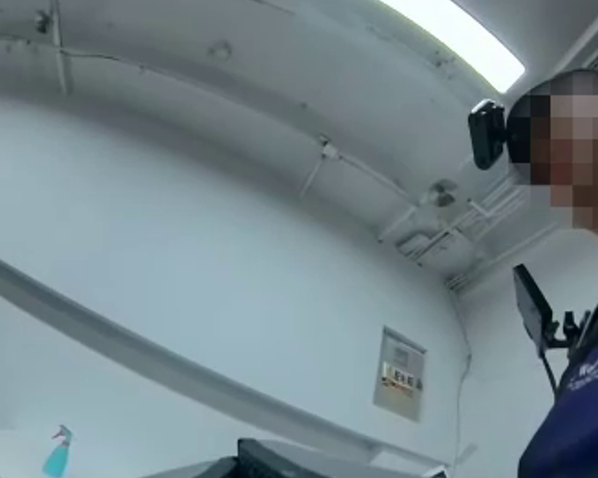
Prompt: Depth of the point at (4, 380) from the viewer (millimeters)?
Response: Roughly 738 mm.

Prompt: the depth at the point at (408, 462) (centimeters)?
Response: About 142.2 cm.

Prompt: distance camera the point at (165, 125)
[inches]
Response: I'd say 82.5 in.

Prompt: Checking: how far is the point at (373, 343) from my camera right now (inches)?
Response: I'd estimate 68.6 in.

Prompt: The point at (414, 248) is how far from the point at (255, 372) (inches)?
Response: Close to 69.2 in.

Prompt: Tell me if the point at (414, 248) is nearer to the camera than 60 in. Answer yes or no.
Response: No.

